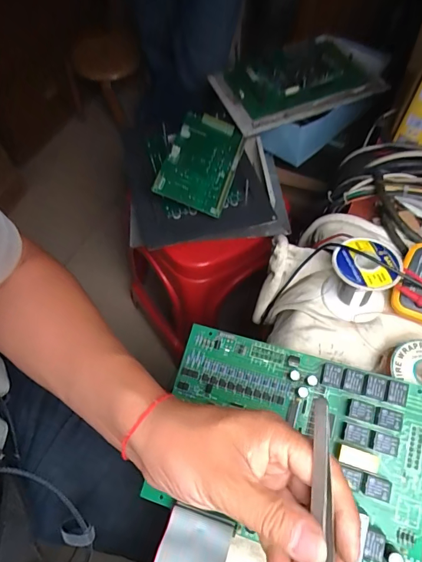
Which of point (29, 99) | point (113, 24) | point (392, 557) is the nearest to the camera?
point (392, 557)

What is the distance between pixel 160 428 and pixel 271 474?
78 millimetres

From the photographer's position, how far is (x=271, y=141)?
78.2 centimetres

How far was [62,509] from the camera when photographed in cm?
45.3

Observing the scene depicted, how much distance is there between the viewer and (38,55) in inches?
51.77

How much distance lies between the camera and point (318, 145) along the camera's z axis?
78.4 cm

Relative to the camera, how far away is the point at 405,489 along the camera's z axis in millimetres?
311

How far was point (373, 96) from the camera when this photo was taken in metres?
0.72

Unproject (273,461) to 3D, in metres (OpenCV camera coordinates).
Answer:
(0.038, 0.111, 0.236)

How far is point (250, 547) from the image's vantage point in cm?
31.4

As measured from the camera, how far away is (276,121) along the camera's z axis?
71.0cm

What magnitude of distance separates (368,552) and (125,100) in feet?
4.54

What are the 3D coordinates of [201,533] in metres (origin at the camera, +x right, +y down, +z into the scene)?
(-0.008, 0.198, 0.303)

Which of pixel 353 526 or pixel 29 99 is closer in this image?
pixel 353 526

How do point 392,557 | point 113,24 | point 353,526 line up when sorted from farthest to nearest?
point 113,24
point 392,557
point 353,526

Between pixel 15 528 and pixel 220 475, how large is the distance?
0.28m

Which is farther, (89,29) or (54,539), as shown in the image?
(89,29)

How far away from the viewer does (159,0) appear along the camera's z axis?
1009 mm

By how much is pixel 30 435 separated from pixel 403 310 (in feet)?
1.46

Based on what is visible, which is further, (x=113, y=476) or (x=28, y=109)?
(x=28, y=109)

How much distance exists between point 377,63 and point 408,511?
2.553 ft

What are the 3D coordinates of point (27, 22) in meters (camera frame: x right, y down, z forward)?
(-0.597, -0.843, 1.260)

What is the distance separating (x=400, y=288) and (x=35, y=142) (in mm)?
1384
